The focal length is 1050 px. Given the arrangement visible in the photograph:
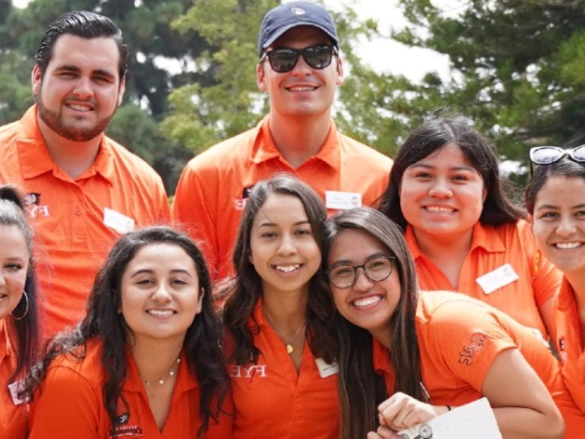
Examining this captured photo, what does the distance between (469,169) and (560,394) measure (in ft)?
4.42

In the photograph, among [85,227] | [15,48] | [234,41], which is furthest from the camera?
[15,48]

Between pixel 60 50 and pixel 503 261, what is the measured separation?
9.57 feet

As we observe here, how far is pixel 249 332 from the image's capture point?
5.40 m

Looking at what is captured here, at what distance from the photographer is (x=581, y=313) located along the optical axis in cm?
514

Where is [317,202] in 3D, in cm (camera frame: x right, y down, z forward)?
(13, -9, 542)

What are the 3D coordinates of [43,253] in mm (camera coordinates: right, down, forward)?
(-1381, 186, 5889)

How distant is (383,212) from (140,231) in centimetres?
144

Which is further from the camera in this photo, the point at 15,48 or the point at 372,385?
the point at 15,48

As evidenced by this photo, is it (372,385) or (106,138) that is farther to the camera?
(106,138)

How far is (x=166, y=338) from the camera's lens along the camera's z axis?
527 centimetres

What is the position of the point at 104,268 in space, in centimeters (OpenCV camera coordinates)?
(-96, 25, 540)

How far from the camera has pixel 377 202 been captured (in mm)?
6173

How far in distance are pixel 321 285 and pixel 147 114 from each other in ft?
78.6

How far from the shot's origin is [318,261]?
5.29 metres

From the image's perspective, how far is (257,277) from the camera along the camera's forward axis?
551 centimetres

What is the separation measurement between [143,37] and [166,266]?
25.1 meters

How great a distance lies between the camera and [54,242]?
6.02 m

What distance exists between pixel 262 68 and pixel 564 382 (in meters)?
2.74

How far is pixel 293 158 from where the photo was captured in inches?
256

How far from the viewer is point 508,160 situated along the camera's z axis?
48.3 feet

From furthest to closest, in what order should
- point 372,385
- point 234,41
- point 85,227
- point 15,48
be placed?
point 15,48, point 234,41, point 85,227, point 372,385
